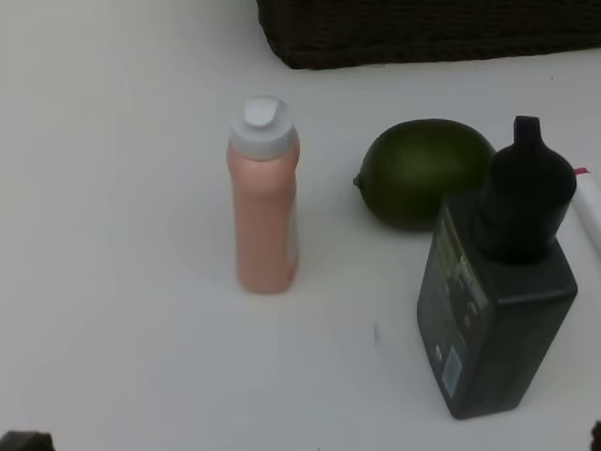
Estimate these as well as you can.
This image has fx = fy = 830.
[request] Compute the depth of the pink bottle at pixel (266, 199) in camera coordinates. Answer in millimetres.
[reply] Around 373 millimetres.
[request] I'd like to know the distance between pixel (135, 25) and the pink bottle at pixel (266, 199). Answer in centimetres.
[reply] Roughly 25.4 centimetres in a straight line.
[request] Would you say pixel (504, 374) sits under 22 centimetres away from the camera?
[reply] no
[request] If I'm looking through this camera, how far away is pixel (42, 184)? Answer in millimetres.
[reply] I'd estimate 480 millimetres.
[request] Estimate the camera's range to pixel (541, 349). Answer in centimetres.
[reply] 34.2 centimetres, roughly.
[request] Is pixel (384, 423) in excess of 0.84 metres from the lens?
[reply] no
